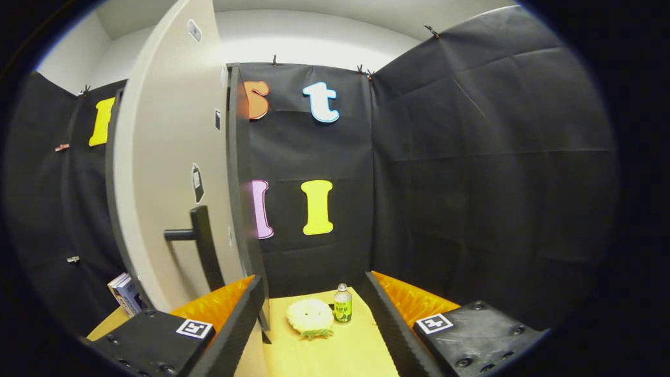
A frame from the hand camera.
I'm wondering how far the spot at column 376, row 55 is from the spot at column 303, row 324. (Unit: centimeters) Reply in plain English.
distance from the spot at column 303, row 324 to the spot at column 376, row 55 is roughly 174.4 cm
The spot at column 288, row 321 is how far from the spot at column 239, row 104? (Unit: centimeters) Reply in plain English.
A string stretched from the spot at column 239, row 104 to the spot at column 288, row 321 would measure 88.5 cm.
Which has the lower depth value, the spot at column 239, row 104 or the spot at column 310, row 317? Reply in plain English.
Between the spot at column 239, row 104 and the spot at column 310, row 317, the one that comes first in depth is the spot at column 239, row 104.
